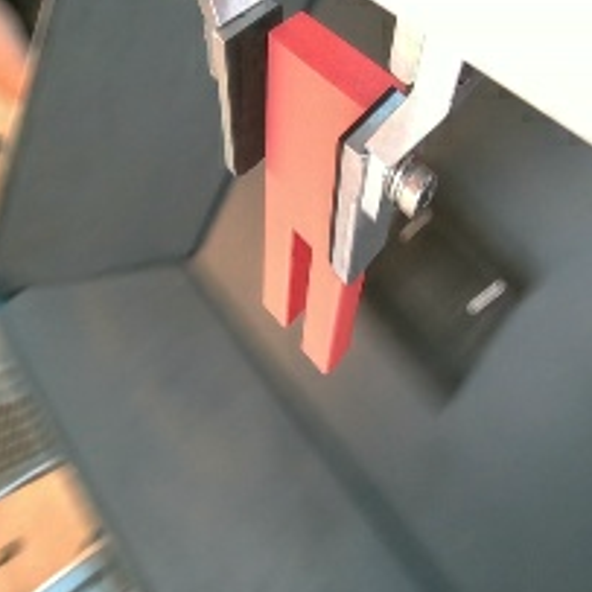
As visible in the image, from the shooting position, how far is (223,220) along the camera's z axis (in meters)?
0.523

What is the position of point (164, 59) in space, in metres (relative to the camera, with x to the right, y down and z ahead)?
(-0.131, -0.177, 0.446)

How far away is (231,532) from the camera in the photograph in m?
0.450

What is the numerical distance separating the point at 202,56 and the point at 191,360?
24.4 centimetres

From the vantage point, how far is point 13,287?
523 mm

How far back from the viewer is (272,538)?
17.72 inches

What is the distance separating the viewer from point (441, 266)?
410mm

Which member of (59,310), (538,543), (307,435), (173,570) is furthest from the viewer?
(59,310)

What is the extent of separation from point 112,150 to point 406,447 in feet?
1.249

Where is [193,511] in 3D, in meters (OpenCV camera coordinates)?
(-0.103, 0.162, 0.454)

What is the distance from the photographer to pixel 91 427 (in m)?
0.478

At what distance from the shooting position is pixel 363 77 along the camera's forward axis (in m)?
0.119

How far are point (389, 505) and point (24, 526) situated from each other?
7.815 ft

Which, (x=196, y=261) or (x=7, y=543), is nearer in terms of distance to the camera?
(x=196, y=261)

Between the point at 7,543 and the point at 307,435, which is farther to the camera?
the point at 7,543

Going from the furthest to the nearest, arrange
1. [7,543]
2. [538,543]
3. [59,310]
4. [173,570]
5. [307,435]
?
[7,543], [59,310], [307,435], [173,570], [538,543]

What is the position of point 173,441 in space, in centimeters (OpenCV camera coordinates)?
(-13.0, 11.6, 47.8)

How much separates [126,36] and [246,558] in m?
0.398

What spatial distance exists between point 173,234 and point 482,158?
0.336 m

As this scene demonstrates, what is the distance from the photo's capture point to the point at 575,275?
369mm

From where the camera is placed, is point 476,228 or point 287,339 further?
point 287,339

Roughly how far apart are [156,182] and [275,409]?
0.756ft

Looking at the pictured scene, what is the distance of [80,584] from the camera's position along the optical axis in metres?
0.461
